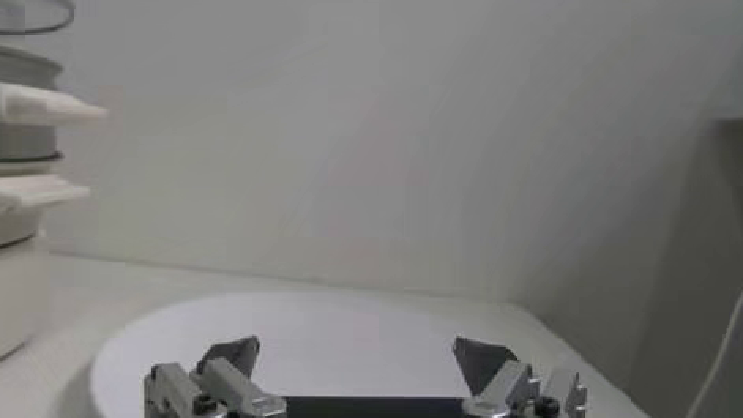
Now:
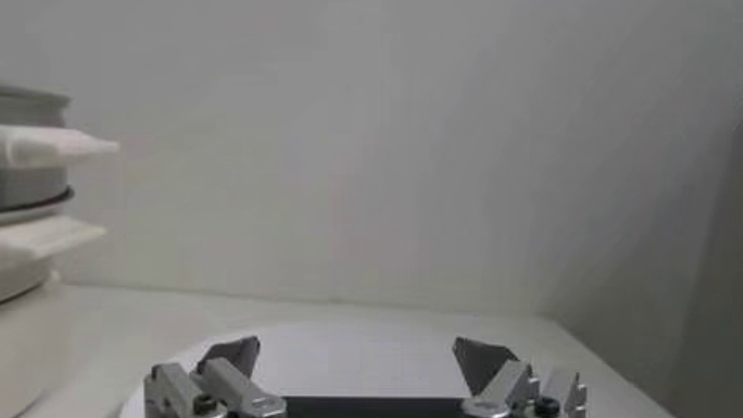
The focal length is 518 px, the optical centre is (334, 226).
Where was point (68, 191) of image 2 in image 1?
[57, 154]
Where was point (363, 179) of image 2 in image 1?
[344, 162]
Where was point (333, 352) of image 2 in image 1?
[305, 321]
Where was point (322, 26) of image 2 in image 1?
[310, 13]
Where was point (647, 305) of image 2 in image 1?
[612, 296]
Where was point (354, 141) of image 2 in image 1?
[336, 125]
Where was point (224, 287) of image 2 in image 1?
[206, 262]
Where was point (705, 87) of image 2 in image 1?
[674, 88]
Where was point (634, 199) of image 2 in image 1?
[603, 193]
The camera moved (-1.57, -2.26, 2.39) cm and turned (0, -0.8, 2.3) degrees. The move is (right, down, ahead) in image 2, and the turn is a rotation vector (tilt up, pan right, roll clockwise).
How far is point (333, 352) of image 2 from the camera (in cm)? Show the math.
Same point in image 1: (305, 321)
Lens distortion: small
Corrected for the turn = (305, 321) rotated by (0, 0.8, -2.3) degrees = (316, 322)
Parallax in y = 322 - 352 = -30 px
Pixels from centre = 322 - 226 = 96 px
Depth = (focal length × move down - pixels from centre × move ahead) / parallax = (518 × (-2.26) - 96 × 2.39) / (-30) = (-1170.68 - 229.44) / (-30) = -1400.12 / (-30) = 46.7 cm
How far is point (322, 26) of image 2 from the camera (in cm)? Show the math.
Same point in image 1: (310, 13)
Lens distortion: small
Corrected for the turn = (310, 13) rotated by (0, 0.8, -2.3) degrees = (309, 14)
Parallax in x = 309 - 322 = -13 px
Pixels from centre = 309 - 334 = -25 px
Depth = (focal length × move right - pixels from centre × move ahead) / parallax = (518 × (-1.57) - (-25) × 2.39) / (-13) = (-813.26 - (-59.75)) / (-13) = -753.51 / (-13) = 58.0 cm
